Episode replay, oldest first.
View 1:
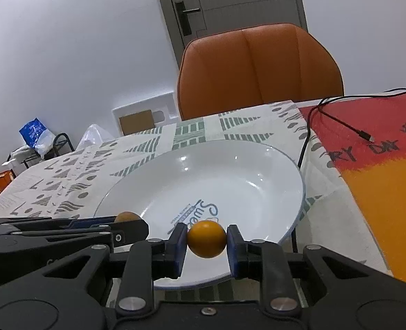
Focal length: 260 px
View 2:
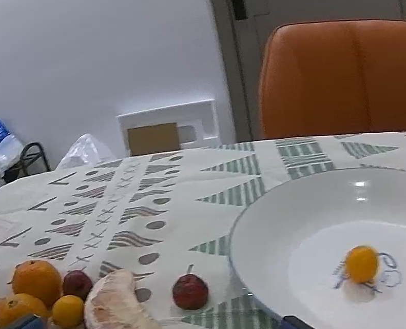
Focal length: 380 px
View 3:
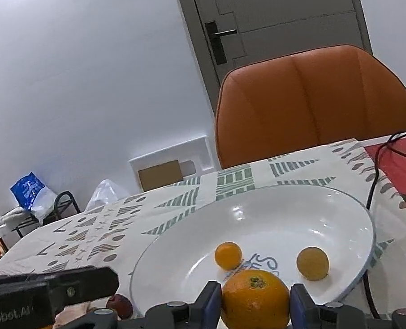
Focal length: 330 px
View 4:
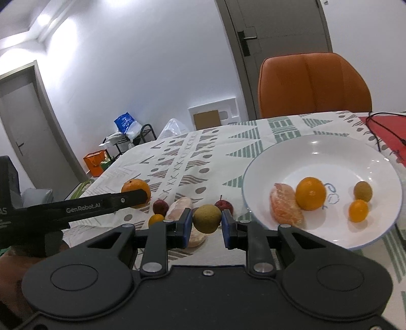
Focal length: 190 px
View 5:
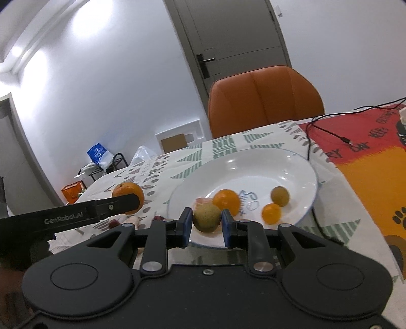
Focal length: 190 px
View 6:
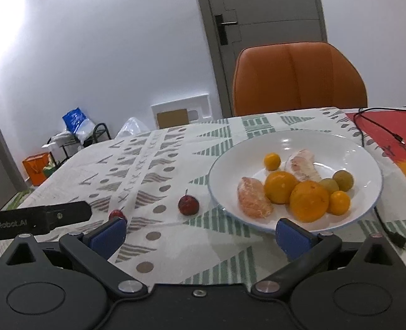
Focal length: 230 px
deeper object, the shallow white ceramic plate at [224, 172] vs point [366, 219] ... The shallow white ceramic plate at [224, 172]
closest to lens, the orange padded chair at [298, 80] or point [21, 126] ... The orange padded chair at [298, 80]
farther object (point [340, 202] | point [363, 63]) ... Point [363, 63]
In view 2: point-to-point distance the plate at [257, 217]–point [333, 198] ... 7 cm
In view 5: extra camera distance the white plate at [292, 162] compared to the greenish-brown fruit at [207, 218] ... 14 cm
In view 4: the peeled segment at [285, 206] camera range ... 19 cm
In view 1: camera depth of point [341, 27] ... 99 cm
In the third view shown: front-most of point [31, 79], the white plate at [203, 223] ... The white plate at [203, 223]
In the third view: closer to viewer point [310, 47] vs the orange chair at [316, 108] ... The orange chair at [316, 108]
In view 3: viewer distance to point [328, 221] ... 28 cm
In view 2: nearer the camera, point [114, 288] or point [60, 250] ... Point [114, 288]
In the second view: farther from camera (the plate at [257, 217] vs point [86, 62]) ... Point [86, 62]
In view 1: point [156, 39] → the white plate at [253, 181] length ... 153 cm
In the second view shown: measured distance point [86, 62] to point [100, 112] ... 26 cm
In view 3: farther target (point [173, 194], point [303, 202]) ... Point [173, 194]
